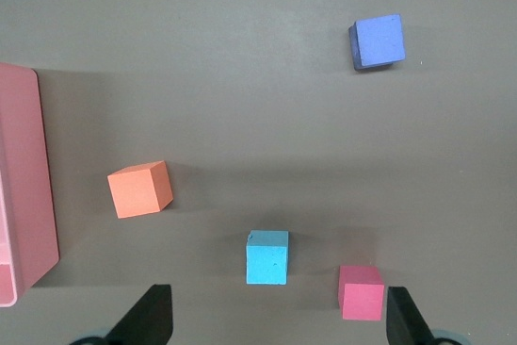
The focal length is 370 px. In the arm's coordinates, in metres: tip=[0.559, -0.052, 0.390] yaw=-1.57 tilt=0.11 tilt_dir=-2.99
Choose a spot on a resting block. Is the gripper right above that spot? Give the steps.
Resting block: at (361, 284)
Going straight down, the gripper lands at: (292, 146)
Error right in the image ≈ 0.095 m
Error up in the image ≈ -0.195 m
Image right, in the arm's axes = (cos(yaw), sin(yaw)) = (cos(-1.57), sin(-1.57)) = (0.001, -1.000)
Image up, in the arm's axes = (-sin(yaw), cos(yaw)) = (1.000, 0.001)
Move = error right * image right + error up * image up = 0.095 * (0.001, -1.000) + (-0.195) * (1.000, 0.001) = (-0.195, -0.095) m
New position = tip + move = (0.559, -0.052) + (-0.195, -0.095) = (0.364, -0.147) m
Length of the move = sqrt((-0.195)^2 + (-0.095)^2) = 0.217 m
Lined up (within 0.02 m)? 0.217 >= 0.02, so no
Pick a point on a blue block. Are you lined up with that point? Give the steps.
Blue block: at (266, 246)
Going straight down, the gripper lands at: (292, 146)
Error right in the image ≈ -0.039 m
Error up in the image ≈ -0.130 m
Image right, in the arm's axes = (cos(yaw), sin(yaw)) = (cos(-1.57), sin(-1.57)) = (0.001, -1.000)
Image up, in the arm's axes = (-sin(yaw), cos(yaw)) = (1.000, 0.001)
Move = error right * image right + error up * image up = -0.039 * (0.001, -1.000) + (-0.130) * (1.000, 0.001) = (-0.130, 0.039) m
New position = tip + move = (0.559, -0.052) + (-0.130, 0.039) = (0.429, -0.013) m
Length of the move = sqrt((-0.130)^2 + 0.039^2) = 0.136 m
Lined up (within 0.02 m)? 0.136 >= 0.02, so no
